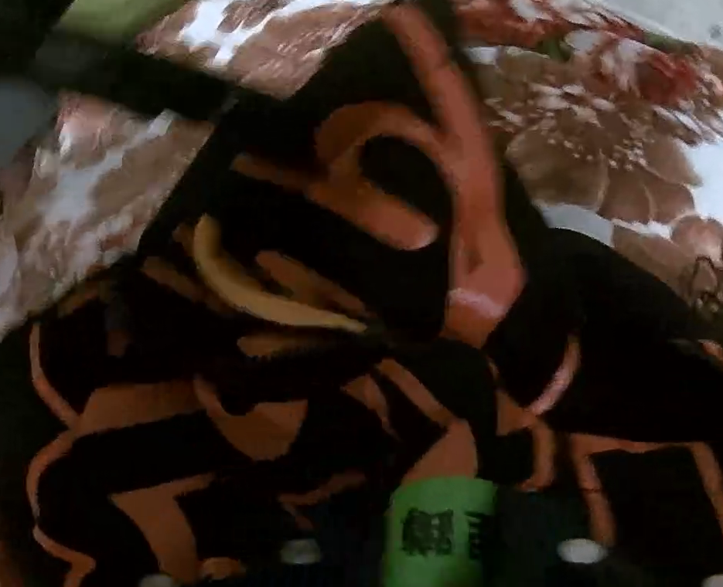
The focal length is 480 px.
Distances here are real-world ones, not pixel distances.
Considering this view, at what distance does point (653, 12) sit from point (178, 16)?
57.5 cm

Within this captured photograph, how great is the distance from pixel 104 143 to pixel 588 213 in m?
0.41

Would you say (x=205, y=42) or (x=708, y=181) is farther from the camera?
(x=205, y=42)

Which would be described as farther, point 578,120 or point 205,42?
point 205,42

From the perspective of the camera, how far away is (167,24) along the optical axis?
52.5cm

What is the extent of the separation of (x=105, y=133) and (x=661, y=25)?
0.57m

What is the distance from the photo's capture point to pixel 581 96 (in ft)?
1.13

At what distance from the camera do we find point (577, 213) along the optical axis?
0.29m

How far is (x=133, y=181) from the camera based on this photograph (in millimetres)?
333

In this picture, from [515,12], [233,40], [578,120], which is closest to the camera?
[578,120]

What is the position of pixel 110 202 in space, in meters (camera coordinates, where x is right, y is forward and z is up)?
(-0.191, 0.319, 0.072)

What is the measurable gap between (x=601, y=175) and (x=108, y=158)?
1.298ft

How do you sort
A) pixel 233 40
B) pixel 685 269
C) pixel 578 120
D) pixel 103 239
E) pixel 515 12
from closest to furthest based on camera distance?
pixel 685 269
pixel 103 239
pixel 578 120
pixel 515 12
pixel 233 40

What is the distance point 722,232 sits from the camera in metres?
0.27

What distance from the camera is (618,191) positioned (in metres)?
0.30

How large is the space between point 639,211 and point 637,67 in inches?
7.26

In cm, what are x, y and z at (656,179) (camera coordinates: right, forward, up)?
(21.3, 29.7, 9.2)

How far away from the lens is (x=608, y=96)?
347mm

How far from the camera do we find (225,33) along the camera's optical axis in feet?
1.60

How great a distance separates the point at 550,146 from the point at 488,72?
98 mm

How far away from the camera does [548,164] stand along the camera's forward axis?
311 mm

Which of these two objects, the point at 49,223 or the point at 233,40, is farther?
the point at 233,40

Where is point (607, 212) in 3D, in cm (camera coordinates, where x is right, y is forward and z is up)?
(16.3, 28.9, 5.9)
